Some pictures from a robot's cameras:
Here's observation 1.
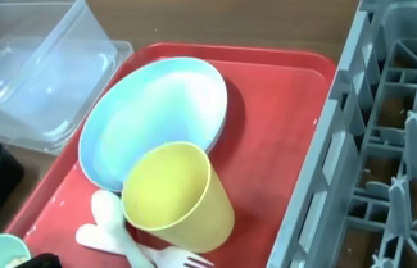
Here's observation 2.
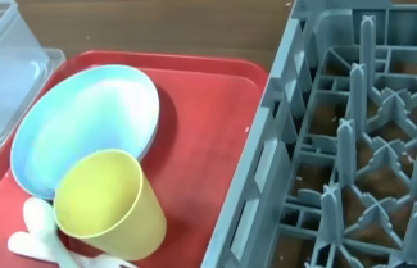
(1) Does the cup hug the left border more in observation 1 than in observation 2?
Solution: No
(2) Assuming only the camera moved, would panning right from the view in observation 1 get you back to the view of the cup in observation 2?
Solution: Yes
